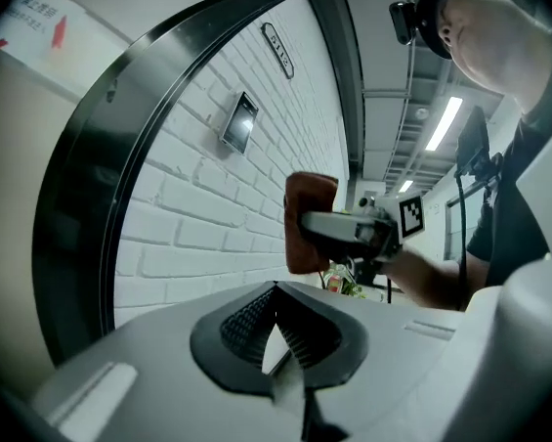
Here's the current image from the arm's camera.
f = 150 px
(1) From where this photo was taken, how far away is point [152, 261]? Answer in a sentence.
Solution: The scene depth at point [152, 261] is 8.7 in.
(2) How far does point [389, 153] lie from the point of view of this shot? Answer in a sentence.
Solution: The depth of point [389, 153] is 89.2 in.
(3) Is point [348, 145] at less than 200 in from the camera?
Solution: Yes.
(4) Hey, which is nearer the camera, point [358, 170] or point [246, 133]? Answer in a sentence.
Solution: Between point [358, 170] and point [246, 133], the lens is nearest to point [246, 133].
(5) Out of point [177, 231] and point [220, 208], which one is the farther away? Answer in a sentence.
Solution: For point [177, 231] versus point [220, 208], the deeper object is point [220, 208].
(6) Measure the straight-line distance from point [246, 133] to point [358, 170]. Answer in a sentence.
Solution: The segment joining point [246, 133] and point [358, 170] has a length of 162.1 in.
(7) In the actual world, point [220, 208] is how far from point [389, 153]? Answer in a sentence.
Solution: Measured point to point, point [220, 208] and point [389, 153] are 129.0 in apart.
